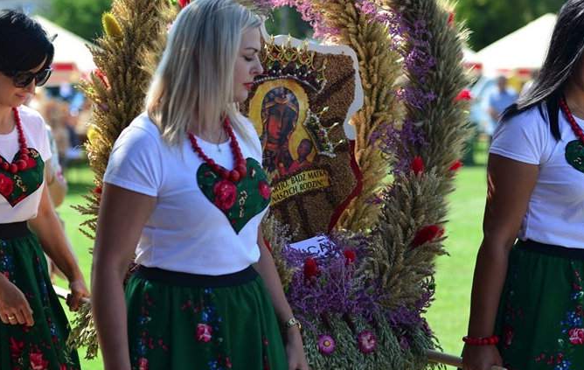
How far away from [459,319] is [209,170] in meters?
5.43

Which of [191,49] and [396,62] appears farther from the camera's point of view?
[396,62]

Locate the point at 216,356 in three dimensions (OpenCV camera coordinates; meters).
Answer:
(-0.20, 0.46, 2.86)

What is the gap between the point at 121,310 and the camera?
2.70 m

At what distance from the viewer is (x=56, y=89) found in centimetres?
4264

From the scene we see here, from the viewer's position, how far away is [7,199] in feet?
12.3

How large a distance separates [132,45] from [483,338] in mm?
1443

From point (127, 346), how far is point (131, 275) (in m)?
0.38

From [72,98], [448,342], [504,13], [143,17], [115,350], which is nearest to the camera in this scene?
[115,350]

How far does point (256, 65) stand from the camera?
2884 millimetres

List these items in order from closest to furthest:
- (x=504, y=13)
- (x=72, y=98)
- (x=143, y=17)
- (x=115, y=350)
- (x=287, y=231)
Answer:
1. (x=115, y=350)
2. (x=143, y=17)
3. (x=287, y=231)
4. (x=72, y=98)
5. (x=504, y=13)

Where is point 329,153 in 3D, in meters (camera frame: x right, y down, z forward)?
(0.14, -0.12, 4.08)

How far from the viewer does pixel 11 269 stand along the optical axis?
148 inches

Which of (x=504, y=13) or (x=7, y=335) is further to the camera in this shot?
(x=504, y=13)

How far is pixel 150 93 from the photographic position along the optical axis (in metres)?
2.83

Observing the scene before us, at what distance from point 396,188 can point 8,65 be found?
148cm

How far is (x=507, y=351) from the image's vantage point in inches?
135

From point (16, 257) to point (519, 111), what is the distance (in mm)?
1817

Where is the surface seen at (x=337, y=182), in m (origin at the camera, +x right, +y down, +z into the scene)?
(0.18, -0.01, 4.11)

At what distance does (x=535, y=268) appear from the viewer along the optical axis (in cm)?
335

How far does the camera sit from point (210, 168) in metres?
2.81

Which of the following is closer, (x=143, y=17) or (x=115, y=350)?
(x=115, y=350)

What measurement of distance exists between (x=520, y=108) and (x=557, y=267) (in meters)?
0.51
